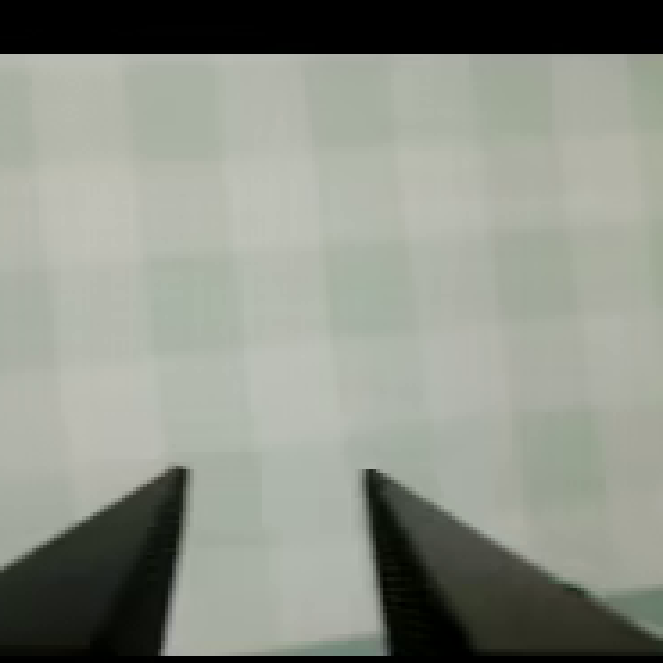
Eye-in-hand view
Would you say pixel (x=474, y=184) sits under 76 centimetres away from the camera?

Yes

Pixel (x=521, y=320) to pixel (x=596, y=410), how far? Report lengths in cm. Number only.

5.3

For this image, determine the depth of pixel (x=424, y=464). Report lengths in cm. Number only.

37.2

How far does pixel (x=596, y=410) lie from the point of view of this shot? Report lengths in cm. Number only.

38.9

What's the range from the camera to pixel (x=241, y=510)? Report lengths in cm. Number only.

35.5

